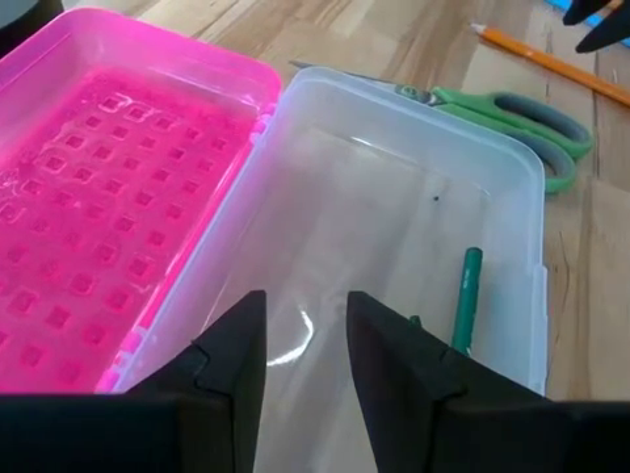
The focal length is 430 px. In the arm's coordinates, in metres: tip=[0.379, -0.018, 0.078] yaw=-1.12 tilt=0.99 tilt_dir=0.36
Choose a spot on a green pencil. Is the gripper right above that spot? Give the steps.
Green pencil: pixel (465, 296)
Going straight down, the gripper lands at: (273, 400)
Offset right in the image ≈ 0.091 m
Offset up in the image ≈ 0.048 m
Image right, in the arm's axes = (cos(yaw), sin(yaw)) = (cos(-1.12), sin(-1.12)) = (0.436, -0.900)
Image up, in the arm's axes = (-sin(yaw), cos(yaw)) = (0.900, 0.436)
Move = offset right × image right + offset up × image up = 0.091 × (0.436, -0.900) + 0.048 × (0.900, 0.436) = (0.083, -0.061) m
New position = tip + move = (0.379, -0.018) + (0.083, -0.061) = (0.462, -0.079) m
Distance to move = √(0.083² + (-0.061)²) = 0.103 m
Lined up (within 0.02 m)? 0.103 ≥ 0.02, so no
